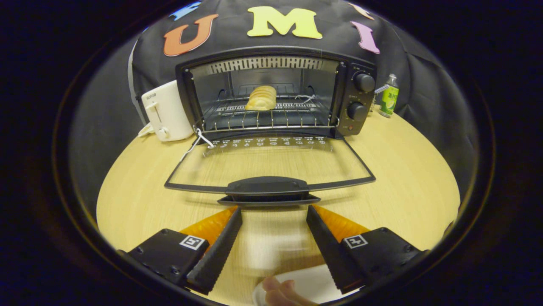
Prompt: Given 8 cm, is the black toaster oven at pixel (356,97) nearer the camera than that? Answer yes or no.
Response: no

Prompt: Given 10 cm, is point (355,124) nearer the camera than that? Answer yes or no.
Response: no

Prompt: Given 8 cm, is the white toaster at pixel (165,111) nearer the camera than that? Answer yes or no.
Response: no

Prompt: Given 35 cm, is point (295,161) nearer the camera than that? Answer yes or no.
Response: yes

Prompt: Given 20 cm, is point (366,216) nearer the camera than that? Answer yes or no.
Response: yes

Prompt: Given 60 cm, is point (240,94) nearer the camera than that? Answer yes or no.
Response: yes

